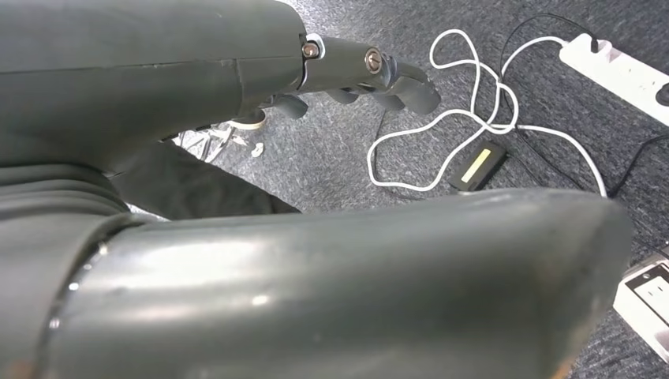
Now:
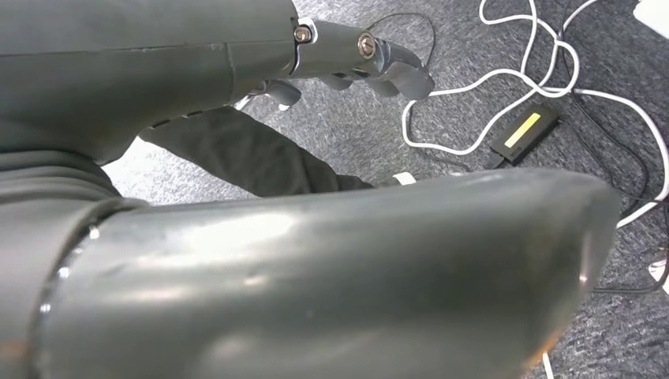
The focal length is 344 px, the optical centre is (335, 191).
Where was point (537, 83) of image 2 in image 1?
[486, 121]
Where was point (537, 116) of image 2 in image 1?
[488, 151]
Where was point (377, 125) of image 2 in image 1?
[345, 167]
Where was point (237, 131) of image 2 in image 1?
[207, 184]
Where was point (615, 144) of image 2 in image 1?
[558, 173]
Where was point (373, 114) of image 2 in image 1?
[341, 156]
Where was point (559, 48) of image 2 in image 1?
[501, 89]
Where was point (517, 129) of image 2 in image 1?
[471, 165]
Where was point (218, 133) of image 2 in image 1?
[189, 187]
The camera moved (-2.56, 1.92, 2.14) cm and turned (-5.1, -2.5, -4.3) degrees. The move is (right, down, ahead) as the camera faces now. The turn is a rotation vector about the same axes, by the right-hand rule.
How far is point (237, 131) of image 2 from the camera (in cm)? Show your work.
In image 1: (207, 184)
Lens distortion: small
Corrected for the turn = (207, 184) rotated by (5.1, 2.5, 4.3) degrees = (225, 145)
Disparity in y = 145 - 131 = 14 px
Pixels from centre = 145 - 191 = -46 px
Depth = (focal length × move down - pixels from centre × move ahead) / disparity = (344 × 1.92 - (-46) × 2.14) / 14 = (660.48 - (-98.44)) / 14 = 758.92 / 14 = 54.2 cm
